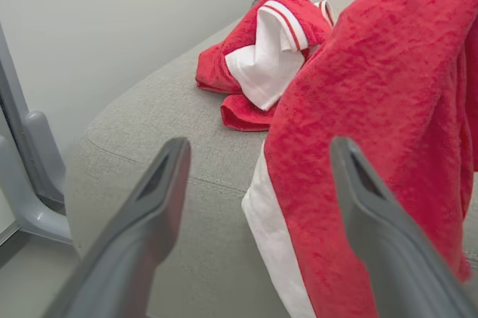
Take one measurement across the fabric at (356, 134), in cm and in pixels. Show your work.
Physical size: about 12.2 cm
Edges: (279, 101), (472, 184)
Size in the image = sqrt((472 - 279)^2 + (184 - 101)^2) = 210 px
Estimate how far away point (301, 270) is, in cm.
23.7
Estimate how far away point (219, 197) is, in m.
0.338
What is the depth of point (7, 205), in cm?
61.0
